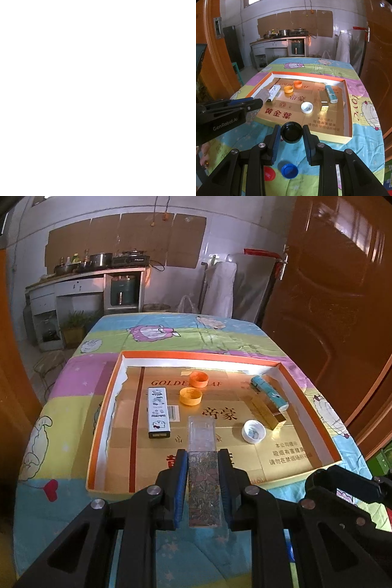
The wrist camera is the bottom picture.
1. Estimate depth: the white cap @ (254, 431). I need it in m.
0.23 m
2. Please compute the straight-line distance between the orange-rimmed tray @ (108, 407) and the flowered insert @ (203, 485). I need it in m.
0.16 m
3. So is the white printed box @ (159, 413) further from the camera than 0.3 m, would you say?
No
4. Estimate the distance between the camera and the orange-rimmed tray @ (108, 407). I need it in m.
0.21 m
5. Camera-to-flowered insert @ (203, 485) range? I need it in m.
0.11 m
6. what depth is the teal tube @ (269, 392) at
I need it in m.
0.29 m
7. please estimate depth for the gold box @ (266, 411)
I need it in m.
0.25 m
